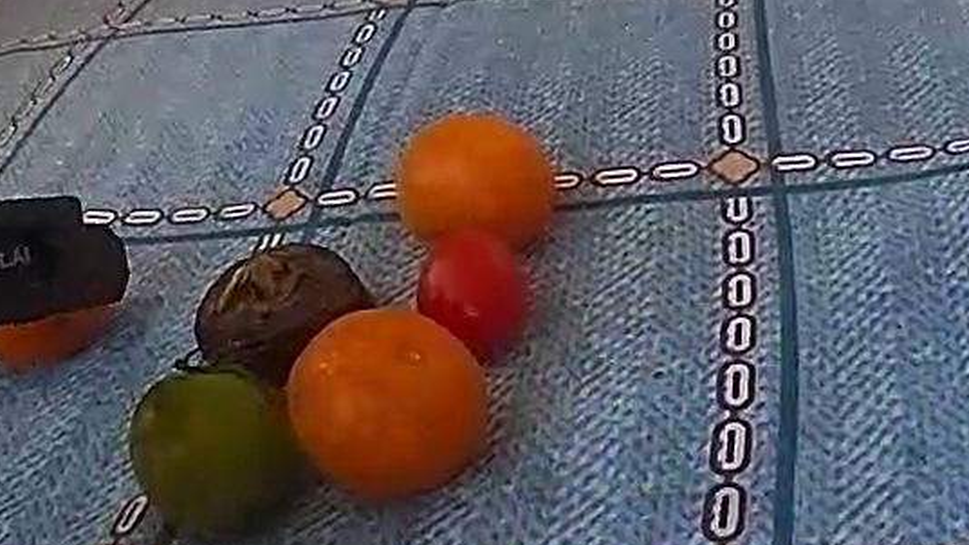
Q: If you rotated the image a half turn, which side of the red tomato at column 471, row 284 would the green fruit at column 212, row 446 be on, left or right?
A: Right
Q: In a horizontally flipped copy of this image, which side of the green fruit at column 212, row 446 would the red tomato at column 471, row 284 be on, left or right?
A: Left
